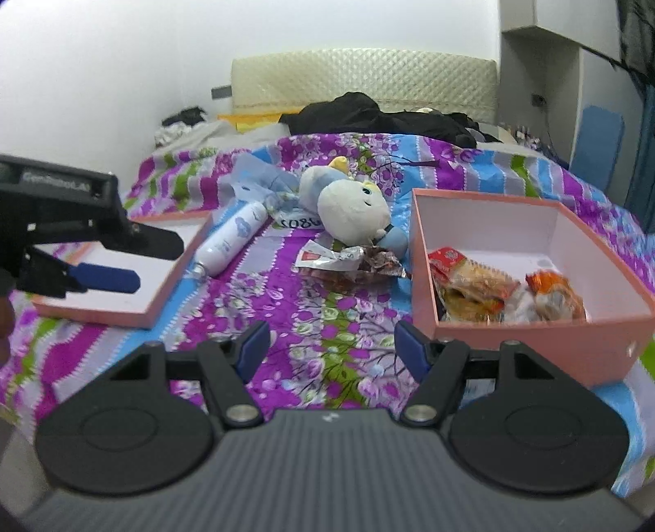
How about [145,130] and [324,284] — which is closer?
[324,284]

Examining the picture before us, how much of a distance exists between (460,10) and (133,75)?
7.082 ft

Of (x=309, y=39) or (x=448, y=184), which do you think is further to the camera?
(x=309, y=39)

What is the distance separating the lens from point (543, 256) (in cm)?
50.5

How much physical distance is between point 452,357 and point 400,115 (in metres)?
1.285

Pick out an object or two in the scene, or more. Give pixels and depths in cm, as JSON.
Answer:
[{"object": "pink box", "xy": [546, 342], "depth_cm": 21.6}]

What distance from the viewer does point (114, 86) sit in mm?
1182

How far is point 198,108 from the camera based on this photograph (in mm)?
1942

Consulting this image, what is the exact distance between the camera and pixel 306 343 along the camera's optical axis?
337mm

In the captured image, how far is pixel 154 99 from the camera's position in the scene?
62.66 inches

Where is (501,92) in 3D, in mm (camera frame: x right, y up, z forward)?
(1163, 1102, 1640)

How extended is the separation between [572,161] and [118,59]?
110.03 inches

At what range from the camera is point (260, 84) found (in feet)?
5.886

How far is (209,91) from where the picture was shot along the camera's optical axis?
1.904 meters

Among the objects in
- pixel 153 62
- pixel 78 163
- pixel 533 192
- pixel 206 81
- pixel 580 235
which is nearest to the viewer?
pixel 580 235

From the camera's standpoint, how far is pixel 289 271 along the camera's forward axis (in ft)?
1.640

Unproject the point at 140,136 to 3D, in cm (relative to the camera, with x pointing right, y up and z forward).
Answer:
(-120.3, 72.7, 152.7)

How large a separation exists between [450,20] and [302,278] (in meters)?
2.069
